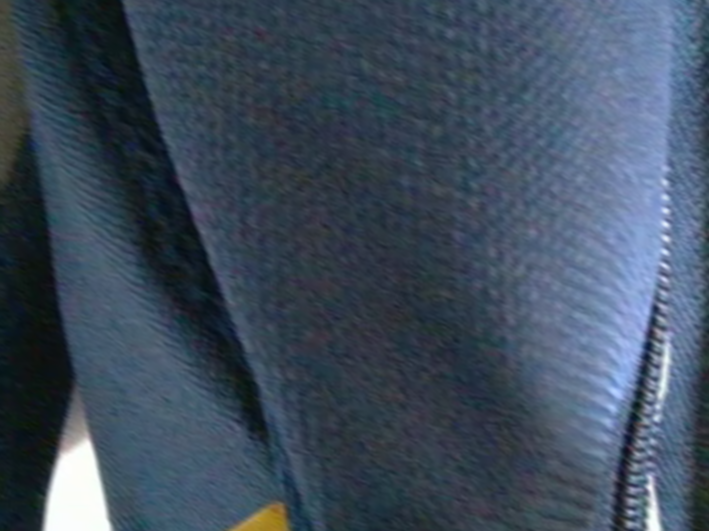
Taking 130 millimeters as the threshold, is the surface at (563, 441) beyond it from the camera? No.
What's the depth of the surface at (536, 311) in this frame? Approximately 65 millimeters.
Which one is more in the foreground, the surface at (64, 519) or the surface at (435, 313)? The surface at (435, 313), I think.
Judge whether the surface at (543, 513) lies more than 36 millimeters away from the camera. Yes.
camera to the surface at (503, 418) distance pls Depth: 65 millimeters.
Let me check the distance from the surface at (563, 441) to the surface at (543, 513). Best guess: 6 millimeters.
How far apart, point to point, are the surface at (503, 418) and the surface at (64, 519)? Looks like 254 millimeters.
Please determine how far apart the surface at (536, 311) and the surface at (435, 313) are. I'd say 8 millimeters.
